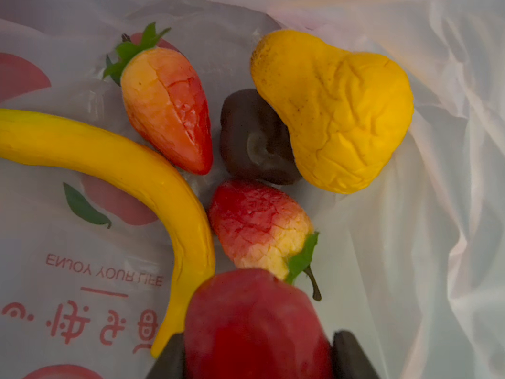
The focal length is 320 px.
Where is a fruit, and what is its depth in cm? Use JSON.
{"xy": [341, 97], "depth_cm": 13.6}
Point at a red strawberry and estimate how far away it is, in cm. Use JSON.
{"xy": [262, 225], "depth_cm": 17.6}
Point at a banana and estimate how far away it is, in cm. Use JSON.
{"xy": [36, 139], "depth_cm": 18.0}
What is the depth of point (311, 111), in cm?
14.4
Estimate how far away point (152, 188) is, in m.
0.188
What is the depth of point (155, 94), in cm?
17.3
